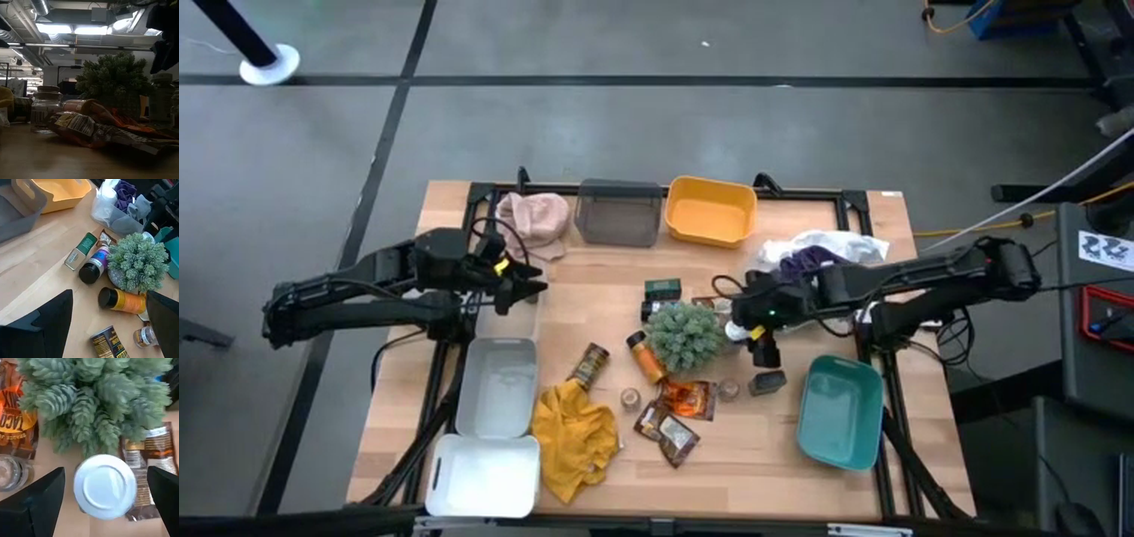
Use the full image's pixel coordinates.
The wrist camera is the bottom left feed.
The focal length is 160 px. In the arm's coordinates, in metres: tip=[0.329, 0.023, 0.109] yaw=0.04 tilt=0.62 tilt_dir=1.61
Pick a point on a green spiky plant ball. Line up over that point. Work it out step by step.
Green spiky plant ball: at (92, 392)
Spot straight below the gripper: (103, 476)
Error right in the image ~ -0.008 m
Error up in the image ~ 0.061 m
Image right, in the arm's axes = (cos(yaw), sin(yaw)) = (cos(0.04), sin(0.04)) = (0.999, 0.040)
Image up, in the arm's axes = (-sin(yaw), cos(yaw)) = (-0.040, 0.999)
Move = error right * image right + error up * image up = -0.008 * (0.999, 0.040) + 0.061 * (-0.040, 0.999) = (-0.010, 0.061) m
New position = tip + move = (0.329, 0.023) + (-0.010, 0.061) = (0.319, 0.084) m
Distance to move = sqrt((-0.010)**2 + 0.061**2) = 0.062 m
Already lined up (within 0.02 m)? 0.062 >= 0.02, so no
